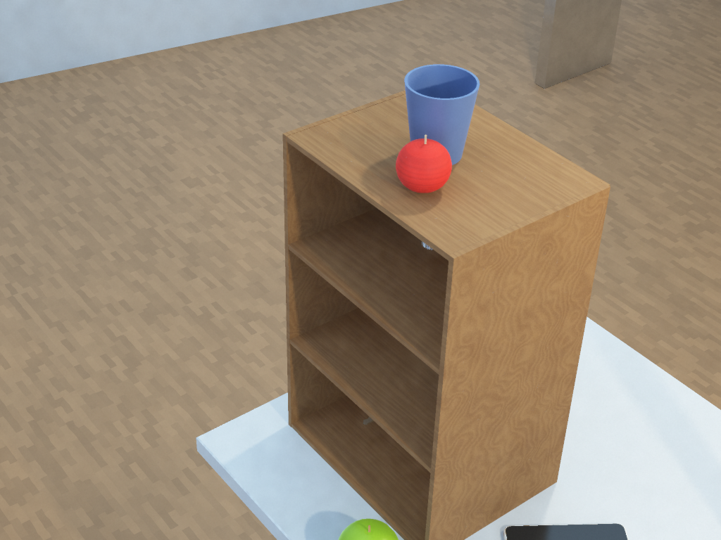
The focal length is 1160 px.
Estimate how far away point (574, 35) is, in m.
3.829
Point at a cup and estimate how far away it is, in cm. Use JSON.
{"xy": [441, 112], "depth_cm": 125.8}
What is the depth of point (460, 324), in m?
1.239
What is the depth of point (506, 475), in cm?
147.3
